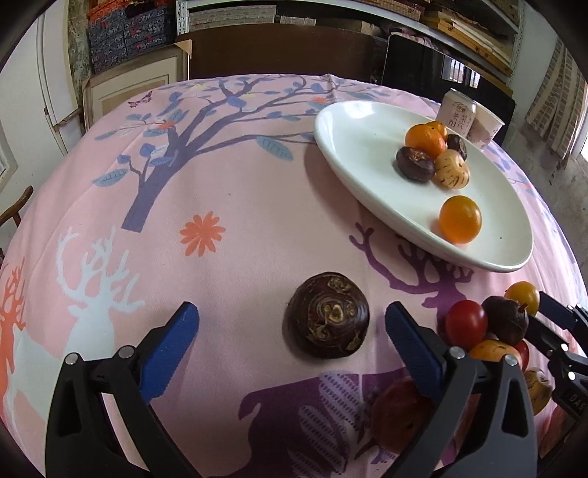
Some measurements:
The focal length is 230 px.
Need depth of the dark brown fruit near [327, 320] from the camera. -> 9.3 cm
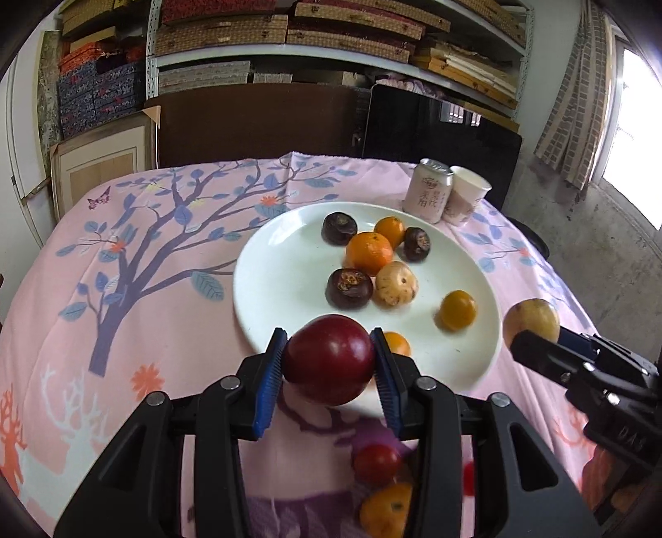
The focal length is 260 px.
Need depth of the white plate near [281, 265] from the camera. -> 25.4 cm
